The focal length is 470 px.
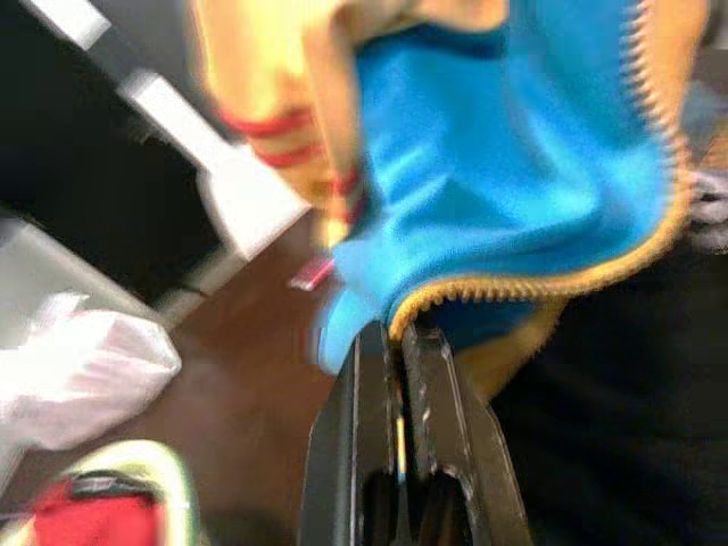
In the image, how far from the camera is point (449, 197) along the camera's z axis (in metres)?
0.114

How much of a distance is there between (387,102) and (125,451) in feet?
1.097

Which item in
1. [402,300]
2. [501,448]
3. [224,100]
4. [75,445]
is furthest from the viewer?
[75,445]

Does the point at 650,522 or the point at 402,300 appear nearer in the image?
the point at 402,300

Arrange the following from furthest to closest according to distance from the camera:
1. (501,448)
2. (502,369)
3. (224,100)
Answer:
(224,100) > (502,369) > (501,448)

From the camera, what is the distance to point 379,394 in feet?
0.249

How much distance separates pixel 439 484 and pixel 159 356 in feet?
2.061

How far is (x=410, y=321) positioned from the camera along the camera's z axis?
9.4 cm

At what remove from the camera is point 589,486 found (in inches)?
7.45

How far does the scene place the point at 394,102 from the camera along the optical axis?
13.4 centimetres

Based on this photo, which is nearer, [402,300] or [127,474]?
[402,300]

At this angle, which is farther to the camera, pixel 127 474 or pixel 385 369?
pixel 127 474

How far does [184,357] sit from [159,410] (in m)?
0.078

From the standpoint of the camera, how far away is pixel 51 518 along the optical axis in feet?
1.122

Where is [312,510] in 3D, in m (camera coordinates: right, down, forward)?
(-0.007, 0.032, 0.062)

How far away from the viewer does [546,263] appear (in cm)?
10.1

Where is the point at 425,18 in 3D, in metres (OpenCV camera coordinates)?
(0.017, -0.074, 0.133)

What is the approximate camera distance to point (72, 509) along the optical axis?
0.340 m

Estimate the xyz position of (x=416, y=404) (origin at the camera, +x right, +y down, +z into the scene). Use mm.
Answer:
(8, 22, 75)

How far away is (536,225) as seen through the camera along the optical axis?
0.339ft

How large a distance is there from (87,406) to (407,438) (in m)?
0.644
